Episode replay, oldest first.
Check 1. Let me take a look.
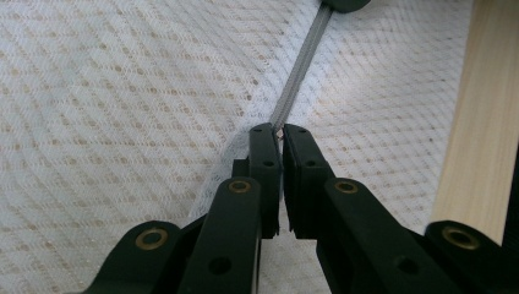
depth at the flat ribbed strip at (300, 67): 12.5 cm
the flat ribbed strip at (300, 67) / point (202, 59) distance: 4.5 cm
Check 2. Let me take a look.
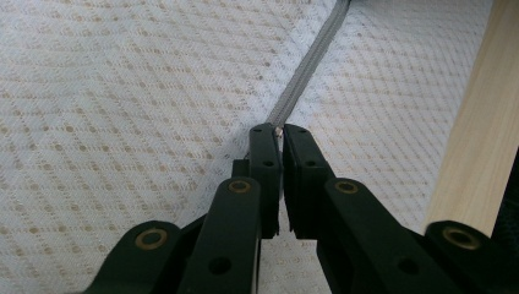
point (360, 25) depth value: 13.5 cm
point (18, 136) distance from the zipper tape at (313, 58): 12.0 cm
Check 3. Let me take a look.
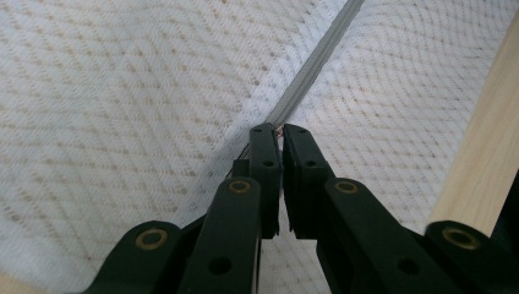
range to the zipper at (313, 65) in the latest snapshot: 12.6 cm
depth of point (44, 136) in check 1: 9.4 cm
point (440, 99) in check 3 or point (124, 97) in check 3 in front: point (124, 97) in check 3
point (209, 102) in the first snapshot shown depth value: 11.0 cm
